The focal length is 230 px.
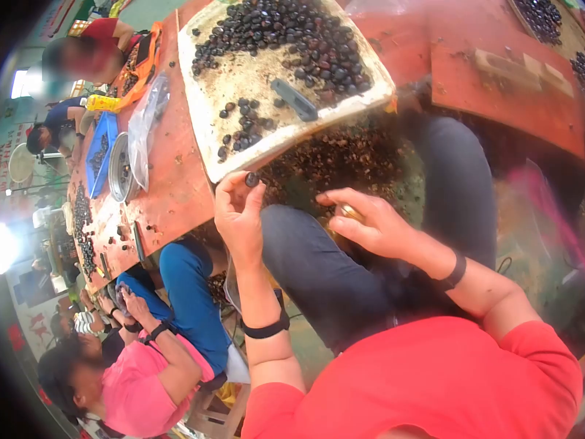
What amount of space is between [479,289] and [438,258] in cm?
9.5

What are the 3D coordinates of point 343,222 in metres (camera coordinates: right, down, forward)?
(0.061, 0.004, 0.267)

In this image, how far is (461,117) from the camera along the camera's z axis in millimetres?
584

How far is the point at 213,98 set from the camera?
49.1 cm

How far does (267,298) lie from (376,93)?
40.7cm

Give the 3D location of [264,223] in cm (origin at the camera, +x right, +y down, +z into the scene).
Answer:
(-5.5, 0.8, 44.5)

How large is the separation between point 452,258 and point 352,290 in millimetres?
201

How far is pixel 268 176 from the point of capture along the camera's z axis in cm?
88.2

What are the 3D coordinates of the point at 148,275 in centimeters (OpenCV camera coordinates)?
(-77.6, 29.1, 99.4)

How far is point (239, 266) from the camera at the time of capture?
0.326m

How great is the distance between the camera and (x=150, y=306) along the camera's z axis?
0.652m

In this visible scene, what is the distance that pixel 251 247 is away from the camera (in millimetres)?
315

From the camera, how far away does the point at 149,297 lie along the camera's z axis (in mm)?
736

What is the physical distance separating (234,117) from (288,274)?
1.218 feet

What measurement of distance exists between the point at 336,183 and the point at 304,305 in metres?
0.482

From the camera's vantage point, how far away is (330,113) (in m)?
0.388

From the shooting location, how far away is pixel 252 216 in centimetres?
30.5

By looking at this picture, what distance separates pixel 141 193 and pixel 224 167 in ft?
1.297
